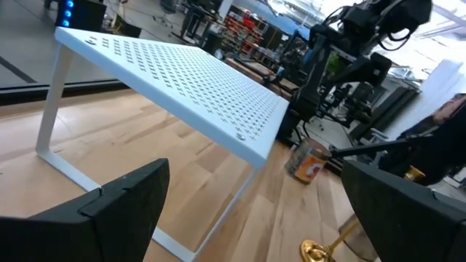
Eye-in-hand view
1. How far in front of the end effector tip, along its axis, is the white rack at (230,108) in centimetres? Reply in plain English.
It's 14.7 centimeters.
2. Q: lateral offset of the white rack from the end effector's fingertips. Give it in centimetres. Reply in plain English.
My estimate is 1.5 centimeters left.
